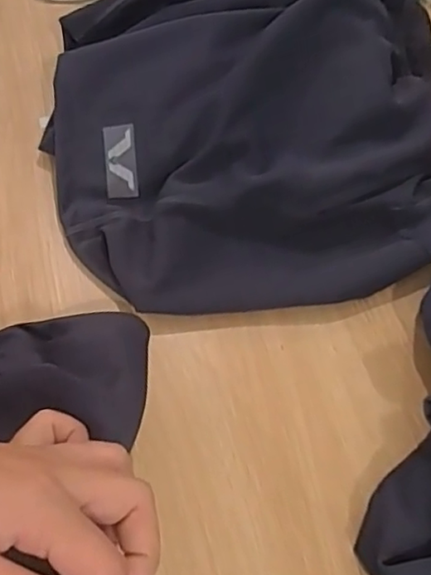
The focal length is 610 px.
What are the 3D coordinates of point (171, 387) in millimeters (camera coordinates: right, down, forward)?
(-32, 69, 432)

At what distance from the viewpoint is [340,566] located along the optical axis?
410 millimetres

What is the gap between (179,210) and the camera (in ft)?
1.531

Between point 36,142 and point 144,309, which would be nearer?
point 144,309

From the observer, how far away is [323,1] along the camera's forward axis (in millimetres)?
484

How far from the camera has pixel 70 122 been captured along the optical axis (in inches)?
19.19

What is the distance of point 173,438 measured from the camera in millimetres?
419

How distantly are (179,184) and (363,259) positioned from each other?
155mm

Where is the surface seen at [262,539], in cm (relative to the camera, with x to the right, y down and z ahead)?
(2.9, 16.1, 40.8)

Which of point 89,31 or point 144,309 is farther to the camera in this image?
point 89,31

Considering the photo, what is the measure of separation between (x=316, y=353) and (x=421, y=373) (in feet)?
0.264

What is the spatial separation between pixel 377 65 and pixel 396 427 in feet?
0.928

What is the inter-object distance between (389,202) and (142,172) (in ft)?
0.647

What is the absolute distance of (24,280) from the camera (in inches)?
17.77

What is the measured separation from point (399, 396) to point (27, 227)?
309mm

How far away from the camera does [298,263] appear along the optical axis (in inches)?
19.07

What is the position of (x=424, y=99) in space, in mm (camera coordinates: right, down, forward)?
(170, -154, 508)

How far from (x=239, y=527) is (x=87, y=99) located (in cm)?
34.1

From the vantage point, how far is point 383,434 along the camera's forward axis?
449 millimetres

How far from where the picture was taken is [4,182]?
0.487m
